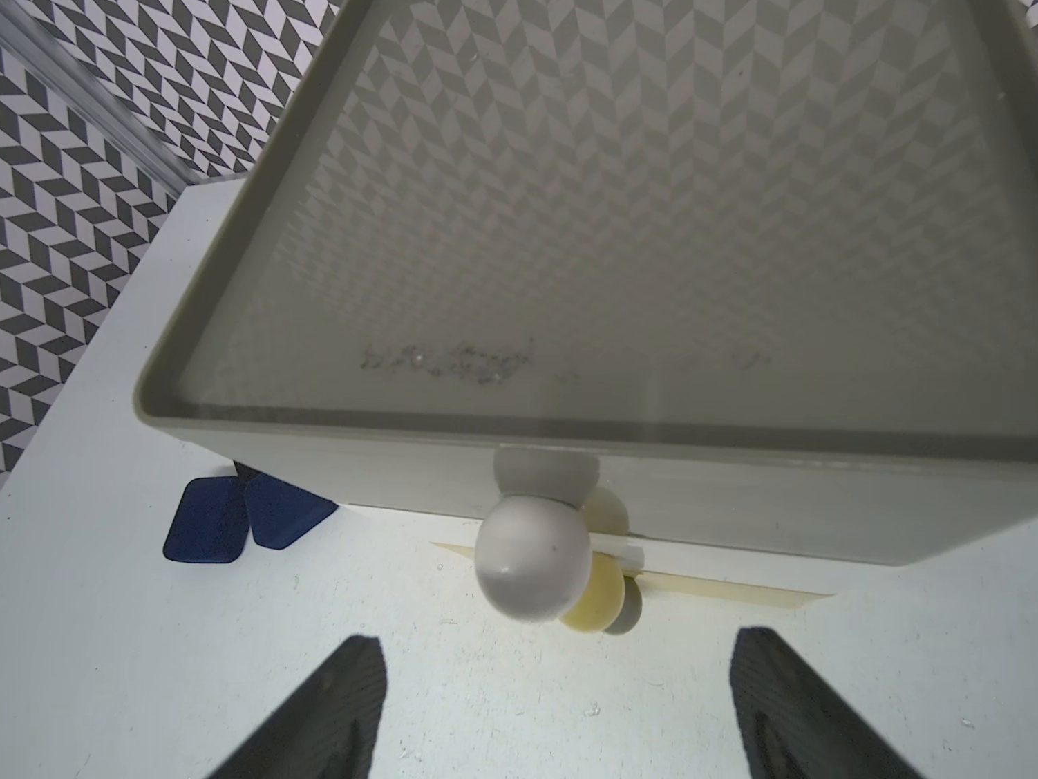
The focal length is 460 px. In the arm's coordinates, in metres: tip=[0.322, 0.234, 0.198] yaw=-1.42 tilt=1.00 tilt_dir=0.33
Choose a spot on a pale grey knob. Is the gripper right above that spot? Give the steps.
Pale grey knob: pixel (533, 567)
Going straight down, the gripper lands at: (629, 658)
Gap right in the picture ≈ -0.004 m
Gap up in the picture ≈ 0.016 m
Picture right, in the arm's axes = (cos(yaw), sin(yaw)) = (cos(-1.42), sin(-1.42)) = (0.150, -0.989)
Picture up, in the arm's axes = (-sin(yaw), cos(yaw)) = (0.989, 0.150)
Move = gap right * picture right + gap up * picture up = -0.004 * (0.150, -0.989) + 0.016 * (0.989, 0.150) = (0.015, 0.006) m
New position = tip + move = (0.322, 0.234) + (0.015, 0.006) = (0.337, 0.240) m
Length of the move = sqrt(0.015^2 + 0.006^2) = 0.016 m
Lined up (within 0.02 m)? 0.016 < 0.02, so yes
